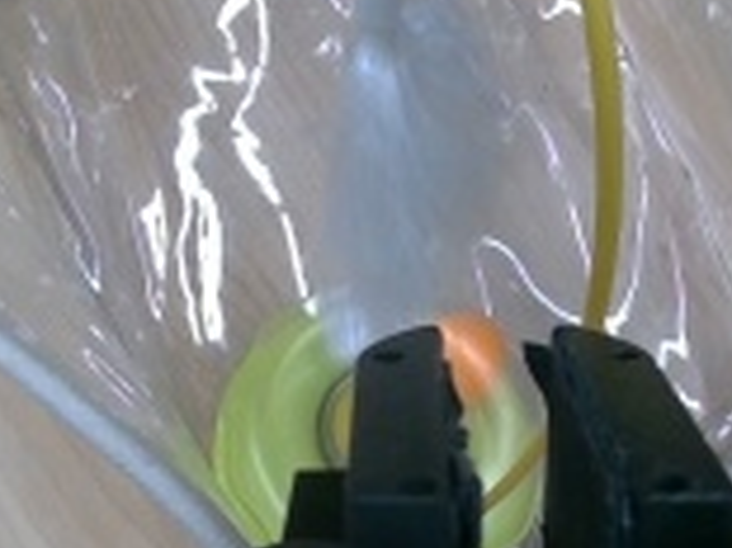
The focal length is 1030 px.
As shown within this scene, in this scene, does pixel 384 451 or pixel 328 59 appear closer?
pixel 384 451

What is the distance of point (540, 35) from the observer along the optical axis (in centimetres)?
34.7

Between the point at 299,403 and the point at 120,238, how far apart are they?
0.248 feet

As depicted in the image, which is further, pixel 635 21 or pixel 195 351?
pixel 635 21

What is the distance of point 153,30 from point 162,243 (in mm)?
69

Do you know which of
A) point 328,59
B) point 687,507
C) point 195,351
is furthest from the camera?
point 328,59

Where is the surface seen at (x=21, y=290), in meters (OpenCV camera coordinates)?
(-0.101, 0.005, 0.307)

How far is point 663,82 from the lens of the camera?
1.152ft

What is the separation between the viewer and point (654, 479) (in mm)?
79

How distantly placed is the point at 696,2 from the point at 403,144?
11.9 cm

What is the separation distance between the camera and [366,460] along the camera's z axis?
8.6 centimetres

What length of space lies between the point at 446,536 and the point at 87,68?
0.28 metres

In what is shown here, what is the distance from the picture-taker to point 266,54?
0.33m

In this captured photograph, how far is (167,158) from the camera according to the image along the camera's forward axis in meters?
0.32

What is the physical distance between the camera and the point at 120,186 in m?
0.32

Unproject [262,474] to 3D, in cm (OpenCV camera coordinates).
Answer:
(-2.9, 5.6, 28.4)

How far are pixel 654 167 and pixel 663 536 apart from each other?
28.2 cm

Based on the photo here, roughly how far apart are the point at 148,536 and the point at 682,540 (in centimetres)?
24.2

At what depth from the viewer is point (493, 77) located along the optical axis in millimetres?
342

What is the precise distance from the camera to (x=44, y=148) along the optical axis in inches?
12.52

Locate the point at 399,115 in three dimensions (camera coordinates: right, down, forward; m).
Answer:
(0.011, -0.050, 0.335)

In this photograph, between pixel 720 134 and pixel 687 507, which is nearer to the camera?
pixel 687 507

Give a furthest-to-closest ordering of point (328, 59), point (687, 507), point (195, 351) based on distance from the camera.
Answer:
point (328, 59), point (195, 351), point (687, 507)
